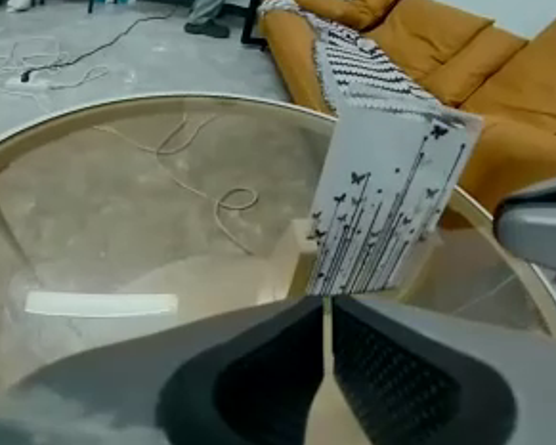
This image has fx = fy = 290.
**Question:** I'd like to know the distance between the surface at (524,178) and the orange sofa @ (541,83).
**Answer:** ~462mm.

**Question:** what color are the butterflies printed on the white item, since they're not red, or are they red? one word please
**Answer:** black

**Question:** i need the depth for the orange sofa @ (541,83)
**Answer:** ~496mm.

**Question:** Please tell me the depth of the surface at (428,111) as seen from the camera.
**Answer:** ~118mm.

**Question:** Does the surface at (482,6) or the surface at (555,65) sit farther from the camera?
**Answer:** The surface at (482,6).

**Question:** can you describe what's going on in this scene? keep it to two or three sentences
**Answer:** a gripper is reaching over a round glass table, with a white item decorated with dark butterflies and vertical lines just past its fingers. behind the table there's an orange-brown sofa with a black and white throw draped on it. cables lie on the grey floor, and part of someone's leg and shoe shows at the top.

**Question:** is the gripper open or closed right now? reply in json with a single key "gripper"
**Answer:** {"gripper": "closed"}

